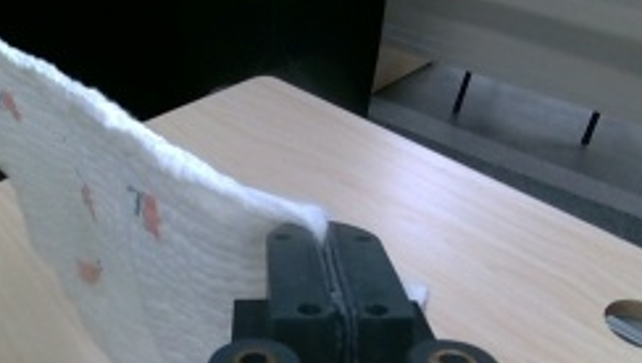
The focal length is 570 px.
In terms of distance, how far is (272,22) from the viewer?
4.169ft

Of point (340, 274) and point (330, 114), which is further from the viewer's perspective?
point (330, 114)

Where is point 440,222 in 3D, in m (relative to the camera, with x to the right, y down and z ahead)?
(0.109, 0.039, 0.542)

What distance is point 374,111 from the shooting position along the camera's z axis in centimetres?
211.5

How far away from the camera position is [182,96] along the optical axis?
133.1 centimetres

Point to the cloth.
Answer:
(117,227)

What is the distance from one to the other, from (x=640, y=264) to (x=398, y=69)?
1.852m

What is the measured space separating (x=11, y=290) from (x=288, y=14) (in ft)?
3.109

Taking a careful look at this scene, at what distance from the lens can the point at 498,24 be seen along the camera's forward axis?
1.634 metres

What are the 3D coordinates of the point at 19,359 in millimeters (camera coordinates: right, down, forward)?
(-230, 135, 406)

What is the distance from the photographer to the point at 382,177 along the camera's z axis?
0.603m

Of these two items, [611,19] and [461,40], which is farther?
[461,40]

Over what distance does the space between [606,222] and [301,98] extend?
1.153 meters

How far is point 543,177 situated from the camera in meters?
1.758

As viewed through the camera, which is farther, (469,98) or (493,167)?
(469,98)

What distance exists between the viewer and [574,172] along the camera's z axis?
69.99 inches

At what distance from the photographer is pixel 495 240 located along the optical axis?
52.1 centimetres

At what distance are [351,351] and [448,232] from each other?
0.466m
